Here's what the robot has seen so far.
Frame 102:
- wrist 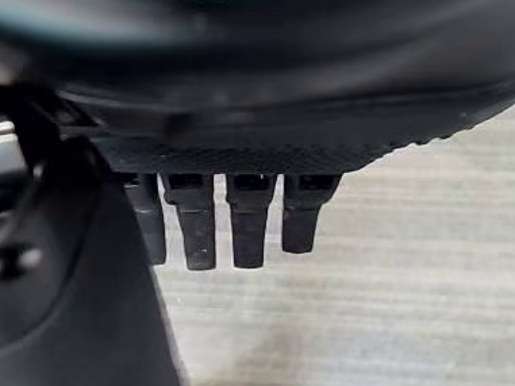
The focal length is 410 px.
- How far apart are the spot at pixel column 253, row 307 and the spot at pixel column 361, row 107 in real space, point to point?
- 59.1 cm
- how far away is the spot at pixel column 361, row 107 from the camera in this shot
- 6.7 cm
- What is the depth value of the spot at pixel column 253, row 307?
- 62.6 cm
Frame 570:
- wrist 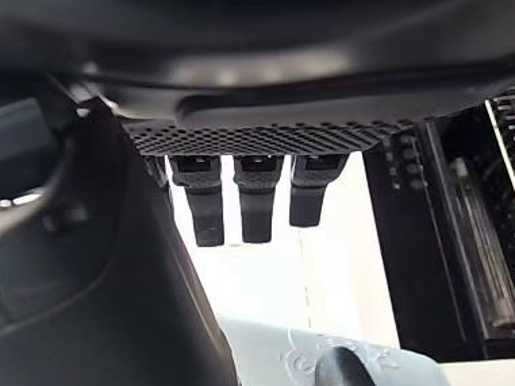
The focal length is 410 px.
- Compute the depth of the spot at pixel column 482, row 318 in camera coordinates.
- 47.5 cm
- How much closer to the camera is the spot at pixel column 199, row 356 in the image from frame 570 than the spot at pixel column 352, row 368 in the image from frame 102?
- 52.6 cm
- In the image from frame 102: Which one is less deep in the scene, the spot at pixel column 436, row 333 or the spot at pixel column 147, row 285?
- The spot at pixel column 147, row 285
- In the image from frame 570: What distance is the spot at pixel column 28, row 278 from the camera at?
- 4.8 cm
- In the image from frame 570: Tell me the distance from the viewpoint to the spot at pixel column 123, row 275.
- 5.6 cm
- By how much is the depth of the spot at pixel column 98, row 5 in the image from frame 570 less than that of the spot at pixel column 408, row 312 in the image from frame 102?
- 55.5 cm
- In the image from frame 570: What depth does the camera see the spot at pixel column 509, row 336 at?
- 46.8 cm
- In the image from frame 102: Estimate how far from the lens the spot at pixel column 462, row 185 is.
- 63.0 cm
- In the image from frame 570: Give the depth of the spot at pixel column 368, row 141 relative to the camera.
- 9.0 cm
